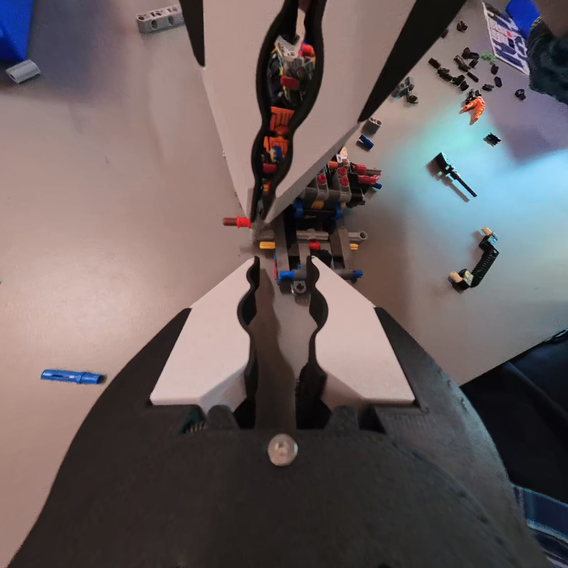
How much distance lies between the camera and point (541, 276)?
0.24m

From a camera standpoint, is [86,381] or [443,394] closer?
[443,394]

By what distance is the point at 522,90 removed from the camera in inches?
13.43

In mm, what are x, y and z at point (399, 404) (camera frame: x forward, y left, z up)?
(62, -30, -31)

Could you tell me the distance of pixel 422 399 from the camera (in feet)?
0.20

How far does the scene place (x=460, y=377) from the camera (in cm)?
18.3

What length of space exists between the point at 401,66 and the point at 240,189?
0.08 m

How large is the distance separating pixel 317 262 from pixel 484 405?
0.539ft

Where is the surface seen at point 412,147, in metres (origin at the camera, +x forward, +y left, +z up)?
(0.248, -0.133, 0.142)

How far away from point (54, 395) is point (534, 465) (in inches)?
10.26

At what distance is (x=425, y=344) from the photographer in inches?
7.21

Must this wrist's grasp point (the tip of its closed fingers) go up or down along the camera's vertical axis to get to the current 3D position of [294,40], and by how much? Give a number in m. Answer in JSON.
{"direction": "up", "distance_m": 0.230}

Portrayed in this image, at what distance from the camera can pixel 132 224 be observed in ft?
0.49

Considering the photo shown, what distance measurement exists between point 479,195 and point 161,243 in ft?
1.03

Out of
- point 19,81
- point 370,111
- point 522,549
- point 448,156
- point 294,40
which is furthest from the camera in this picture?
point 448,156

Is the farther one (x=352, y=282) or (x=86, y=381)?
(x=352, y=282)

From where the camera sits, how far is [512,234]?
0.25 m

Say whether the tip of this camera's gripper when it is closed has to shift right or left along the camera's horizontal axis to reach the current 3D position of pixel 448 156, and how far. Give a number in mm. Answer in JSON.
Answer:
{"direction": "right", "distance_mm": 180}

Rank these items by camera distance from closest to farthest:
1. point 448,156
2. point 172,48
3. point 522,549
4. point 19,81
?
1. point 522,549
2. point 19,81
3. point 172,48
4. point 448,156

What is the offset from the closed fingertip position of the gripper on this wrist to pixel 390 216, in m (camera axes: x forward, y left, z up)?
(0.060, -0.094, 0.045)

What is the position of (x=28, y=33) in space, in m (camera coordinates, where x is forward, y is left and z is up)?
(0.165, 0.177, 0.173)

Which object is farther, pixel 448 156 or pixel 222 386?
pixel 448 156

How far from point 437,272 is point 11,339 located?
286 millimetres

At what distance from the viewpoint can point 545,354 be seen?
19.3 cm

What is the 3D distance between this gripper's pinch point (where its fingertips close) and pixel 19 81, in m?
0.20

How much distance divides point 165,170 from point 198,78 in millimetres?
97

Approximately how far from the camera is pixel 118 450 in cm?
5.2
